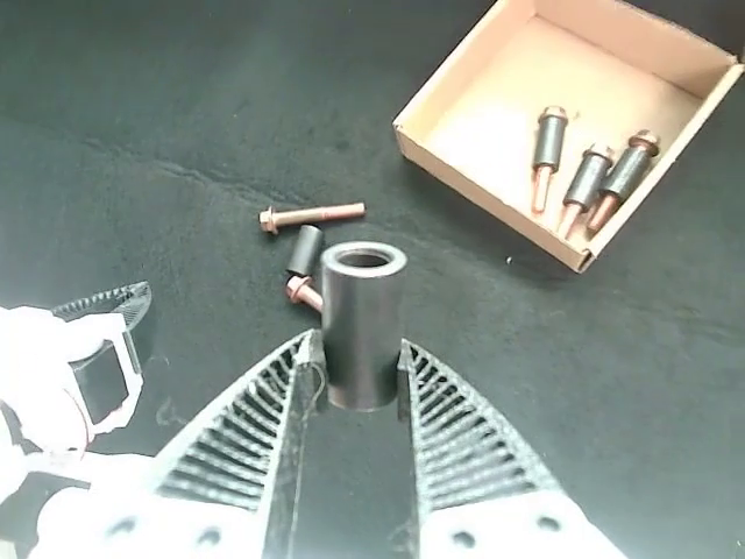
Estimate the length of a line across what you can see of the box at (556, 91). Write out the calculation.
Physical size: about 16.0 cm
Opposite edges: (472, 27), (664, 174)
Size in the image = sqrt((664 - 472)^2 + (174 - 27)^2) = 242 px
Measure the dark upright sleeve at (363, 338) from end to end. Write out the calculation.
Physical size: about 4.1 cm
Opposite edges: (363, 241), (363, 411)
Size in the image = 411 - 241 = 170 px
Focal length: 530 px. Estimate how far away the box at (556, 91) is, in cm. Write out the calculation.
Distance = focal length * physical size / size in the image = 530 * 16.0 / 242 = 35.0 cm
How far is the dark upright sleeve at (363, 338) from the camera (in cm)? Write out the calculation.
Distance = focal length * physical size / size in the image = 530 * 4.1 / 170 = 12.8 cm
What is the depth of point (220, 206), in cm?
40.8
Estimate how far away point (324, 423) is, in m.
0.35
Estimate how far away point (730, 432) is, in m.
0.30
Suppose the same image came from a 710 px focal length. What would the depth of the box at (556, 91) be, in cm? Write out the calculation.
Distance = focal length * physical size / size in the image = 710 * 16.0 / 242 = 46.9 cm
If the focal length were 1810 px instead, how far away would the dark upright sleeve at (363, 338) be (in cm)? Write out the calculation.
Distance = focal length * physical size / size in the image = 1810 * 4.1 / 170 = 43.7 cm
